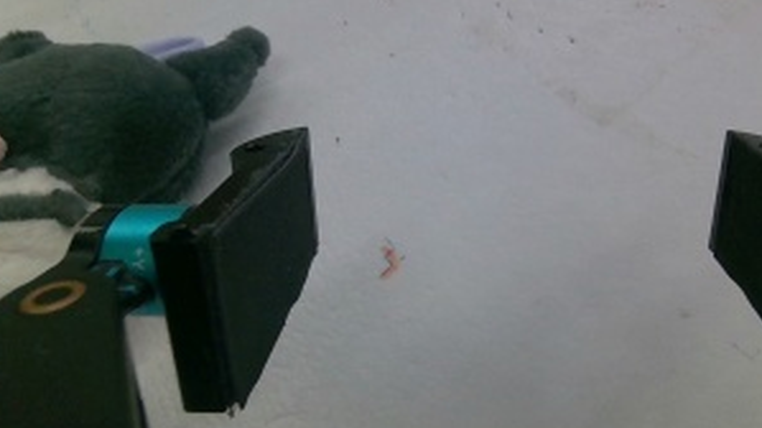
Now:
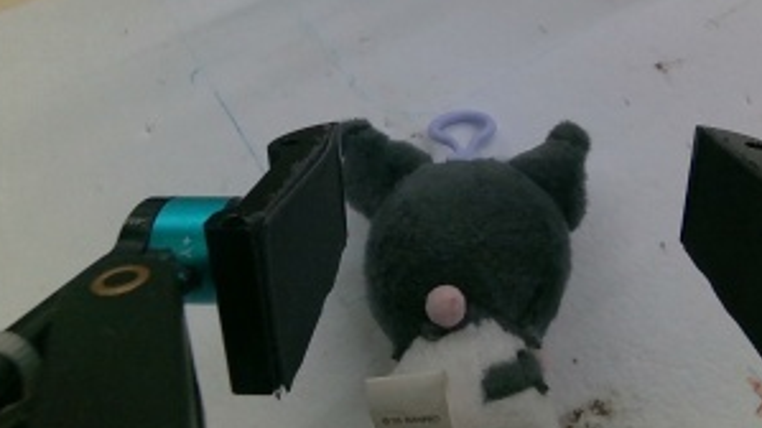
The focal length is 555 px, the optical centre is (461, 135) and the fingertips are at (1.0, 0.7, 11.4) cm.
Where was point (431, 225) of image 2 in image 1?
out of view
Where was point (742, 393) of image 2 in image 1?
[372, 260]
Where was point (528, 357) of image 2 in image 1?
[68, 198]
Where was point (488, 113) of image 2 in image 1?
[199, 36]
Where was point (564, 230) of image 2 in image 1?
[192, 107]
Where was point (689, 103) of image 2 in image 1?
[405, 20]
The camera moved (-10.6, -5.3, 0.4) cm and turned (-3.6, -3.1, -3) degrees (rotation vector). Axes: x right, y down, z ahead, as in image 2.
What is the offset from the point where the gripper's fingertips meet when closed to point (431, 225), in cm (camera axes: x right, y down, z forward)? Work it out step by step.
In image 1: out of view, so can't triangulate
Depth ~ 14.8 cm
Right of the camera = (x - centre x) * depth / focal length = (431 - 461) * 14.8 / 555 = -0.8 cm
Down from the camera = (y - centre y) * depth / focal length = (225 - 135) * 14.8 / 555 = 2.4 cm
From the fingertips = (right, down, depth) - fingertips = (-0.8, 2.4, 14.8) - (1.0, 0.7, 11.4) = (-1.8, 1.7, 3.4) cm
Between the fingers? no
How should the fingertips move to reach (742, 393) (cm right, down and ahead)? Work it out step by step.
In image 1: (372, 260)
Lens distortion: small
With the camera's turn undone = (372, 260) rotated by (3.6, 3.1, 3) degrees = (398, 219)
Parallax in x = 398 - 742 = -344 px
Pixels from centre = 398 - 461 = -63 px
Depth = (focal length * move right - pixels from centre * move ahead) / parallax = (555 * (-10.6) - (-63) * 0.4) / (-344) = (-5883 - (-25.2)) / (-344) = -5857.8 / (-344) = 17.0 cm
Right of the camera = (x - centre x) * depth / focal length = (742 - 461) * 17.0 / 555 = 8.6 cm
Down from the camera = (y - centre y) * depth / focal length = (393 - 135) * 17.0 / 555 = 7.9 cm
From the fingertips = (right, down, depth) - fingertips = (8.6, 7.9, 17.0) - (1.0, 0.7, 11.4) = (7.6, 7.2, 5.6) cm
Between the fingers? no
